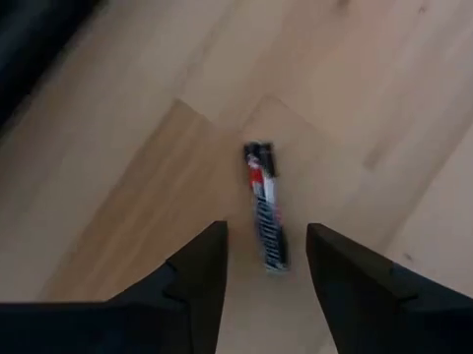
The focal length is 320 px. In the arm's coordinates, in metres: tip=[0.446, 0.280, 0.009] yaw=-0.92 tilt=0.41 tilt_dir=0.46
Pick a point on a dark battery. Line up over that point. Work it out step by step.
Dark battery: pixel (263, 206)
Going straight down, the gripper lands at: (266, 236)
Gap right in the picture ~ -0.002 m
Gap up in the picture ~ 0.011 m
Picture right, in the arm's axes = (cos(yaw), sin(yaw)) = (cos(-0.92), sin(-0.92)) = (0.606, -0.796)
Picture up, in the arm's axes = (-sin(yaw), cos(yaw)) = (0.796, 0.606)
Move = gap right * picture right + gap up * picture up = -0.002 * (0.606, -0.796) + 0.011 * (0.796, 0.606) = (0.008, 0.008) m
Target = tip + move = (0.446, 0.280) + (0.008, 0.008) = (0.454, 0.288) m
Distance to move = sqrt(0.008**2 + 0.008**2) = 0.011 m
Lined up to begin with (within 0.02 m)? 0.011 < 0.02, so yes
